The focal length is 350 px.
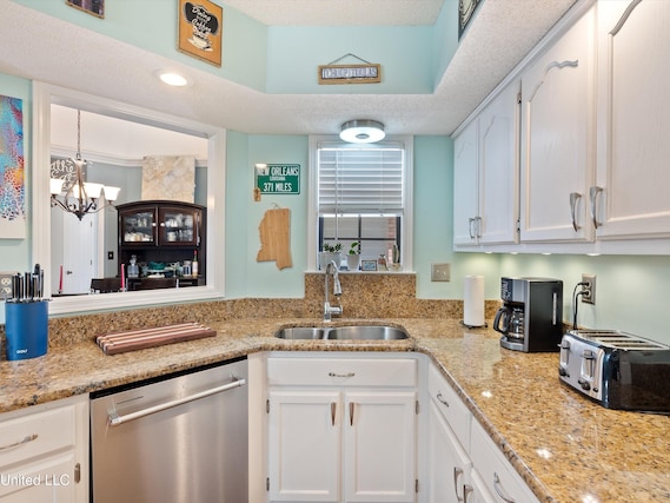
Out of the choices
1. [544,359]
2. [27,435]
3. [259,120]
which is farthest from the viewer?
[259,120]

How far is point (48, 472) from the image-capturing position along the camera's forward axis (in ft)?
3.81

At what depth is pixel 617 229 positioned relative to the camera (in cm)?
89

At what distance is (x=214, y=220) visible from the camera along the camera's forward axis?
2.24m

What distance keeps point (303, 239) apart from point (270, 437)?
1.18 m

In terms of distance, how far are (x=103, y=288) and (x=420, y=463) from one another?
3.22m

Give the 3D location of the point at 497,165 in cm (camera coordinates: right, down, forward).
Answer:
(76, -40, 161)

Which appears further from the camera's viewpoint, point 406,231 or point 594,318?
point 406,231

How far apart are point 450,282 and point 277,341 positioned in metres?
1.21

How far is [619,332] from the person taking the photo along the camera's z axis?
3.85 feet

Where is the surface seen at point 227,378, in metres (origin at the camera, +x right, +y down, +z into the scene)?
(-0.49, 0.58, 1.60)

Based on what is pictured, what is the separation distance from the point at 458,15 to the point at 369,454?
196cm

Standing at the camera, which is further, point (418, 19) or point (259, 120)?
point (259, 120)

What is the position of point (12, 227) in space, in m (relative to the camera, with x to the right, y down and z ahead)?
(-1.37, -0.10, 1.52)

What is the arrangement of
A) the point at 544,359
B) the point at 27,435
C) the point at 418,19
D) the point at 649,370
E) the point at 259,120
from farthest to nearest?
1. the point at 259,120
2. the point at 418,19
3. the point at 544,359
4. the point at 27,435
5. the point at 649,370

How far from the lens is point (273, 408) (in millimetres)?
1724

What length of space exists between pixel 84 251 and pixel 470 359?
5.25m

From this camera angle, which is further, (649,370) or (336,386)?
(336,386)

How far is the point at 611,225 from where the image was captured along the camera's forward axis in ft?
3.00

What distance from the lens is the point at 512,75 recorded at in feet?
4.71

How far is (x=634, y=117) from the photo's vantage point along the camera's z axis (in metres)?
0.85

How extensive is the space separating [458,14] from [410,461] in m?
1.97

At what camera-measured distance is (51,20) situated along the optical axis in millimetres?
1179
